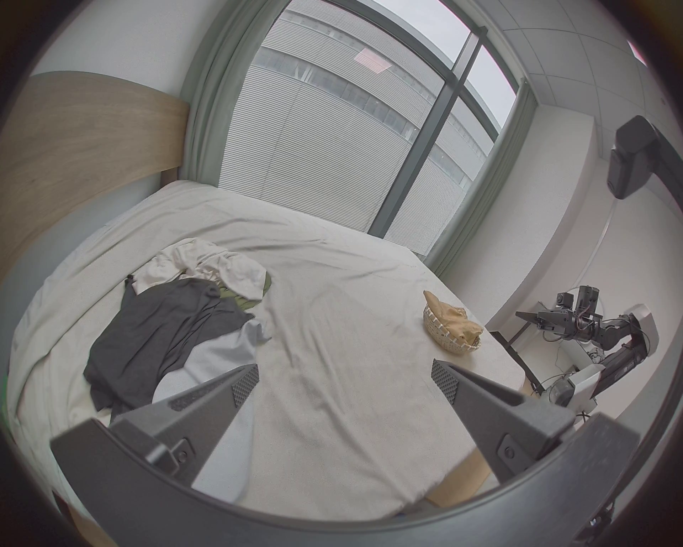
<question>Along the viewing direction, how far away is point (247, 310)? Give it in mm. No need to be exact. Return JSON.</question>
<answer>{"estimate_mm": 417}</answer>
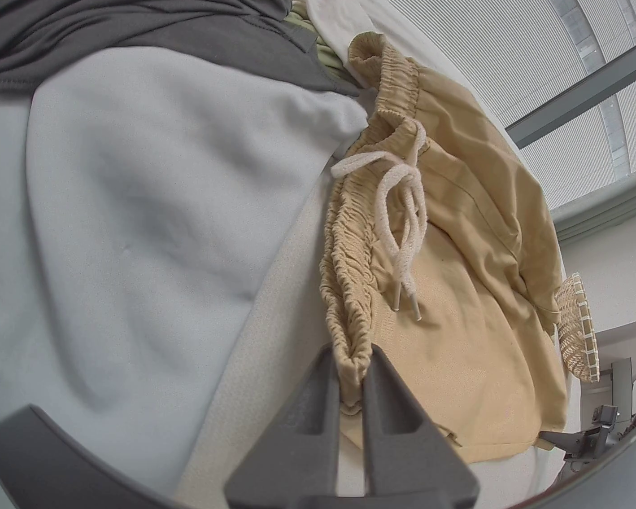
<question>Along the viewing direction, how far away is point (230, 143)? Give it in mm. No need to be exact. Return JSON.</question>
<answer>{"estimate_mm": 89}</answer>
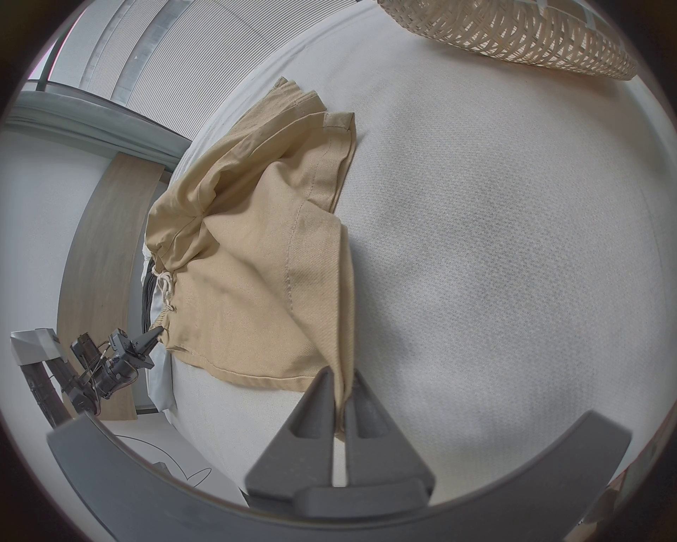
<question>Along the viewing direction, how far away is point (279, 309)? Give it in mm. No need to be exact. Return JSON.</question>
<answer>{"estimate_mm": 112}</answer>
